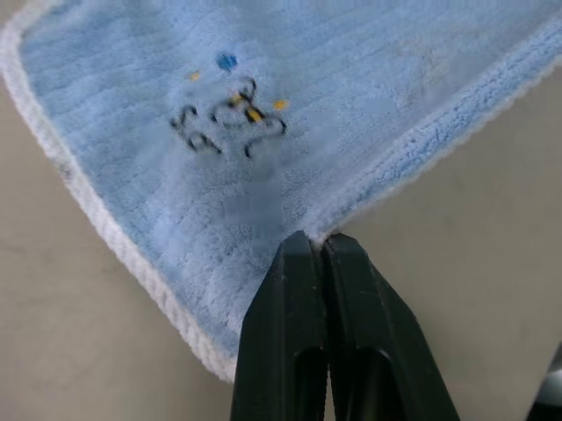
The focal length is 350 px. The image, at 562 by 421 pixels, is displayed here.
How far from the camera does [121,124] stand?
4.97 inches

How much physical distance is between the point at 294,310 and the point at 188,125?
91 millimetres

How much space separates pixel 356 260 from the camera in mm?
75

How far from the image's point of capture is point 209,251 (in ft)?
0.342

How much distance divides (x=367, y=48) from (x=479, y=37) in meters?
0.050

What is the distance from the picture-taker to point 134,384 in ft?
0.362

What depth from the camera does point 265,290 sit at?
2.74 inches

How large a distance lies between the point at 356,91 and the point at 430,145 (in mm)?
43

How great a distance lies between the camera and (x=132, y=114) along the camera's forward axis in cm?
12.9

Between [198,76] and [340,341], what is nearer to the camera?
[340,341]

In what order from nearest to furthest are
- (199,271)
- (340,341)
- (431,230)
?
(340,341), (199,271), (431,230)

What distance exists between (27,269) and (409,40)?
17.9 centimetres

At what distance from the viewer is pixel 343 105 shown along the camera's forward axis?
13.8 centimetres

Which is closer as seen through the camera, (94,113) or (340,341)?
(340,341)

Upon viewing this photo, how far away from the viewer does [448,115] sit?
0.120 metres

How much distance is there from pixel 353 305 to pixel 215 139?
0.282 ft

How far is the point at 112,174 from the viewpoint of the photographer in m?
0.118

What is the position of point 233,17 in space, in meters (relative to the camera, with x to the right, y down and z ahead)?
(-0.021, -0.085, 0.150)

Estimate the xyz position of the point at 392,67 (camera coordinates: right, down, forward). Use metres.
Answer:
(0.047, -0.062, 0.147)

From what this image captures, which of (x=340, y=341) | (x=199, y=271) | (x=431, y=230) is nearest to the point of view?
(x=340, y=341)

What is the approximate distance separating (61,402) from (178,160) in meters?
0.087

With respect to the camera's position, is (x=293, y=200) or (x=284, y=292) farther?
(x=293, y=200)

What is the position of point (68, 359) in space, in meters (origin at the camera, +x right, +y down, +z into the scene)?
(-0.070, 0.049, 0.112)
